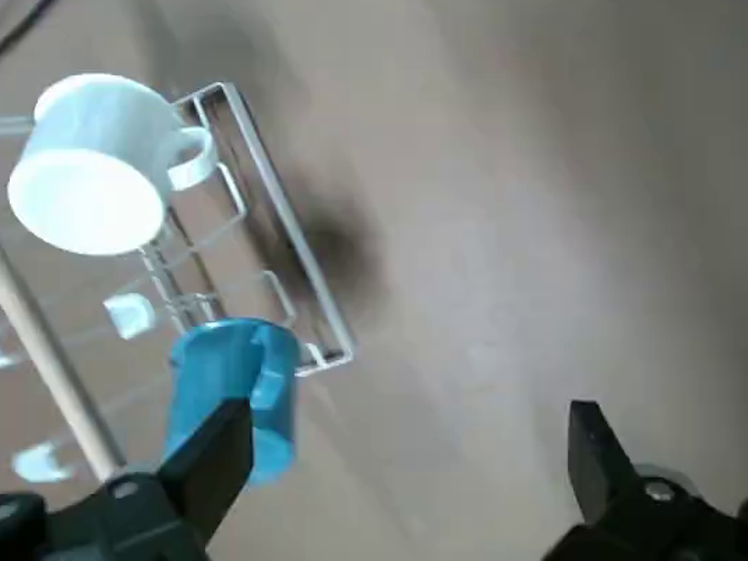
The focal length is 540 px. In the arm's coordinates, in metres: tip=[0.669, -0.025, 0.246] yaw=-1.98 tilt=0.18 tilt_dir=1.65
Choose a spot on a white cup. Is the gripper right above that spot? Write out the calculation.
White cup: at (96, 173)
Going straight down, the gripper lands at: (489, 234)
Offset right in the picture ≈ -0.173 m
Offset up in the picture ≈ 0.058 m
Picture right, in the arm's axes = (cos(yaw), sin(yaw)) = (cos(-1.98), sin(-1.98)) = (-0.398, -0.917)
Picture up, in the arm's axes = (-sin(yaw), cos(yaw)) = (0.917, -0.398)
Move = offset right × picture right + offset up × picture up = -0.173 × (-0.398, -0.917) + 0.058 × (0.917, -0.398) = (0.122, 0.136) m
Goal = tip + move = (0.669, -0.025) + (0.122, 0.136) = (0.791, 0.111) m
Distance to move = √(0.122² + 0.136²) = 0.183 m
Lined up (within 0.02 m)? 0.183 ≥ 0.02, so no
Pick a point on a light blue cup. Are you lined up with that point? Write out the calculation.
Light blue cup: at (223, 359)
Going straight down, the gripper lands at: (489, 234)
Offset right in the picture ≈ -0.130 m
Offset up in the picture ≈ -0.043 m
Picture right, in the arm's axes = (cos(yaw), sin(yaw)) = (cos(-1.98), sin(-1.98)) = (-0.398, -0.917)
Picture up, in the arm's axes = (-sin(yaw), cos(yaw)) = (0.917, -0.398)
Move = offset right × picture right + offset up × picture up = -0.130 × (-0.398, -0.917) + (-0.043) × (0.917, -0.398) = (0.012, 0.136) m
Goal = tip + move = (0.669, -0.025) + (0.012, 0.136) = (0.681, 0.111) m
Distance to move = √(0.012² + 0.136²) = 0.137 m
Lined up (within 0.02 m)? 0.137 ≥ 0.02, so no
